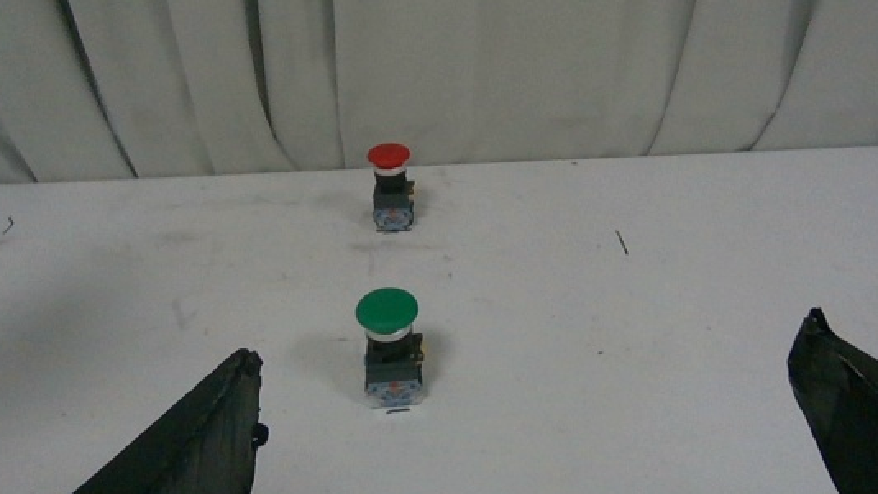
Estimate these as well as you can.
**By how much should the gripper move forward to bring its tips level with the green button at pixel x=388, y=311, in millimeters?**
Around 231 millimeters.

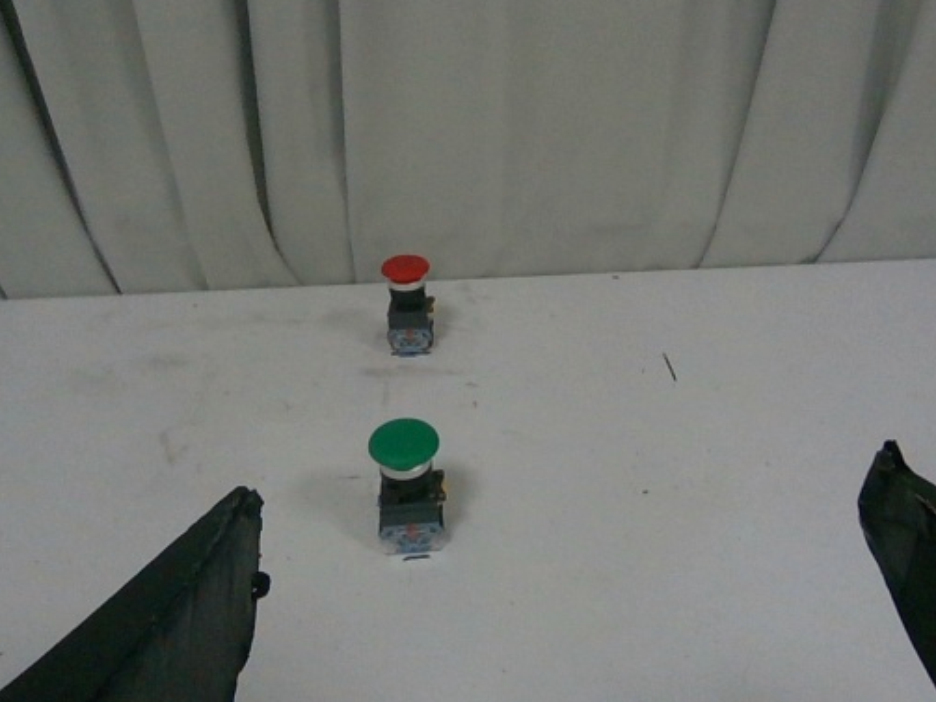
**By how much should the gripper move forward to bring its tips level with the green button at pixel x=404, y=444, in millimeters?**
Around 232 millimeters.

